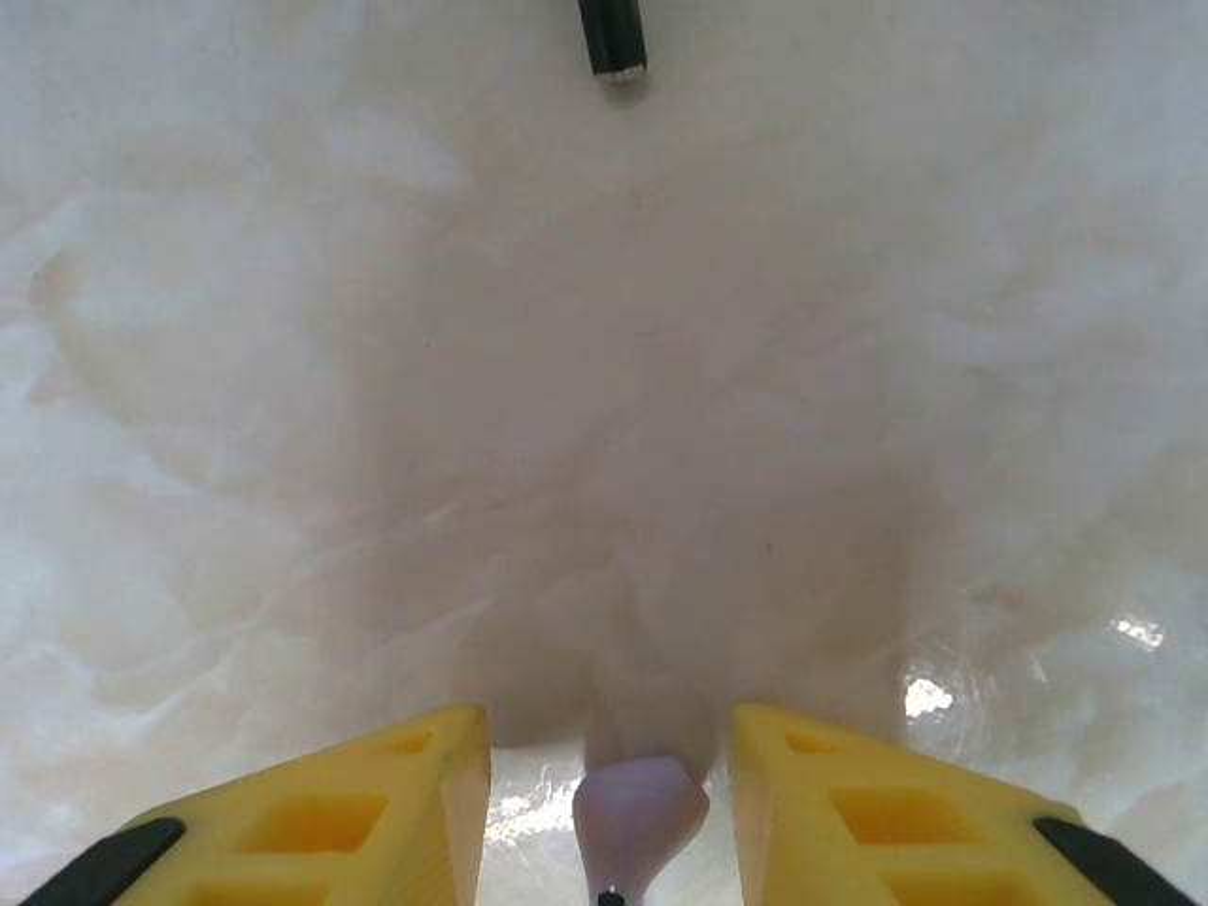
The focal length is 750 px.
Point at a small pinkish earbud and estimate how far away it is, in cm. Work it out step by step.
Pixel: (638, 810)
Endpoints: (580, 844), (702, 817)
Size in the image = √((702 - 580)² + (844 - 817)²) = 125 px
Physical size ≈ 1.5 cm
Depth = focal length × physical size / size in the image = 750 × 1.5 / 125 = 9.0 cm
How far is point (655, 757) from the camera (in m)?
0.09
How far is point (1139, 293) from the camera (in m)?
0.08
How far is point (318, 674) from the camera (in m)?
0.10
